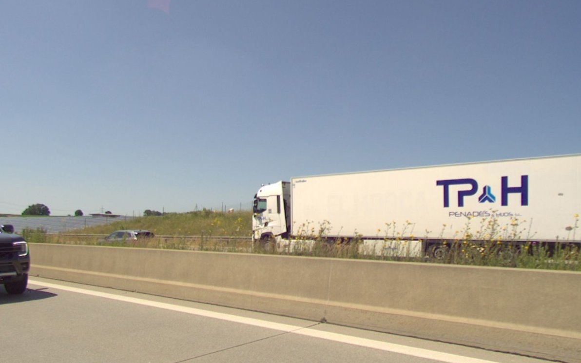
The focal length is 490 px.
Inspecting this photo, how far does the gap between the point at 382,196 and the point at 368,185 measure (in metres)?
0.88

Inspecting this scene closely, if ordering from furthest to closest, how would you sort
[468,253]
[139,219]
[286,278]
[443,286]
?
[139,219] > [286,278] > [468,253] > [443,286]

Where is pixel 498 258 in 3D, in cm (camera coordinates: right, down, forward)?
(262, 95, 607)

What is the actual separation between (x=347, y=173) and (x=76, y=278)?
44.7 ft

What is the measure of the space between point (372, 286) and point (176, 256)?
4.47 meters

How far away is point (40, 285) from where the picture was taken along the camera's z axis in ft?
38.3

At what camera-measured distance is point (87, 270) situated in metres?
11.7

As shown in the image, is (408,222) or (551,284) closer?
(551,284)

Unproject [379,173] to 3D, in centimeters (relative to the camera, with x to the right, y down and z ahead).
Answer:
(392, -34, 2154)

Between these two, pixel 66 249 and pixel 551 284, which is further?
pixel 66 249

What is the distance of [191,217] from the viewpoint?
52.6 m

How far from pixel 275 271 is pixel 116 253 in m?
4.90

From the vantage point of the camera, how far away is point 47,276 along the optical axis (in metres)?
13.0

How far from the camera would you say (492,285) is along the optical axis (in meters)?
5.48

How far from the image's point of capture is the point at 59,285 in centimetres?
1173

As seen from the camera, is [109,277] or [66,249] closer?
[109,277]

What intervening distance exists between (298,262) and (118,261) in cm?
529

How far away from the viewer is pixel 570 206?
16.4 metres

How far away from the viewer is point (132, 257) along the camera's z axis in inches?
416

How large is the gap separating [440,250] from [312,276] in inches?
74.6

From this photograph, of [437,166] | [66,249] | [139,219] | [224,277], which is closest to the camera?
[224,277]

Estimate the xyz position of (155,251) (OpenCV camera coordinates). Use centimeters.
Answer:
(-279, 141, 998)

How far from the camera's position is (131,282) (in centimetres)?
1025
